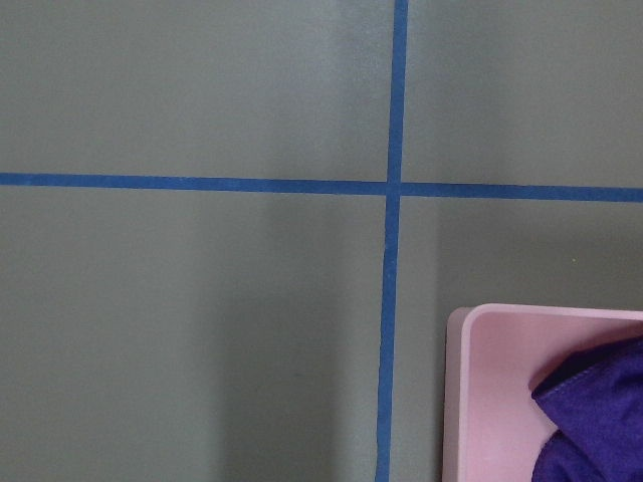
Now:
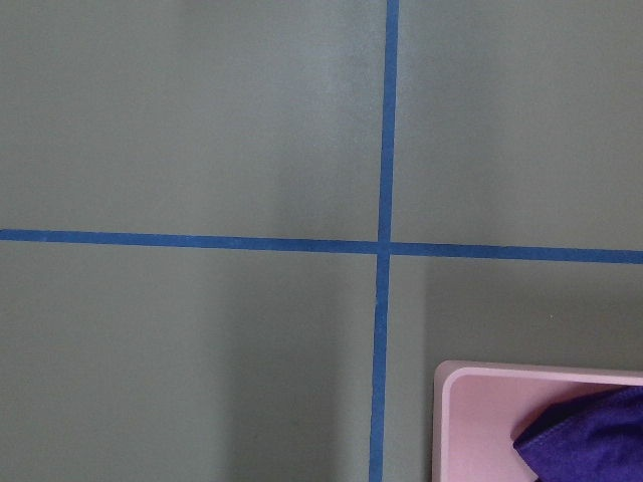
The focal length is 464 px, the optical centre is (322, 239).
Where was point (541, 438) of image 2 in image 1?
[562, 386]
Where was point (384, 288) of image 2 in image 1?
[393, 232]
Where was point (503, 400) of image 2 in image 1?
[521, 348]
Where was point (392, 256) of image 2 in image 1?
[402, 197]
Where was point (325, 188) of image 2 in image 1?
[329, 124]
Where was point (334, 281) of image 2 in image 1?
[339, 225]
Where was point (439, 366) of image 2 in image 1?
[453, 313]
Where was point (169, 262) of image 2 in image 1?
[161, 206]
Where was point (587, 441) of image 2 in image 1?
[612, 389]
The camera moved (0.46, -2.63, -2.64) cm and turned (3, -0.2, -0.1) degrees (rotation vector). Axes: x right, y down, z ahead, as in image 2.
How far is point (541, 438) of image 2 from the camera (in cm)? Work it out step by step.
Match in image 1: (562, 386)
Lens distortion: small
Corrected for the turn = (562, 386) rotated by (-3, 0.2, 0.1) degrees = (568, 414)
Shift in x = 568 - 541 = 27 px
Pixels from centre = 568 - 322 = 246 px
Depth = (focal length × move right - pixels from centre × move ahead) / shift = (464 × 0.46 - 246 × (-2.64)) / 27 = (213.44 - (-649.44)) / 27 = 862.88 / 27 = 32.0 cm
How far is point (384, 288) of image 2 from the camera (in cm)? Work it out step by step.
Match in image 1: (393, 232)
Lens distortion: small
Corrected for the turn = (393, 232) rotated by (-3, 0.2, 0.1) degrees = (395, 256)
Shift in y = 256 - 288 = -32 px
Pixels from centre = 256 - 239 = 17 px
Depth = (focal length × move down - pixels from centre × move ahead) / shift = (464 × (-2.63) - 17 × (-2.64)) / (-32) = (-1220.32 - (-44.88)) / (-32) = -1175.44 / (-32) = 36.7 cm
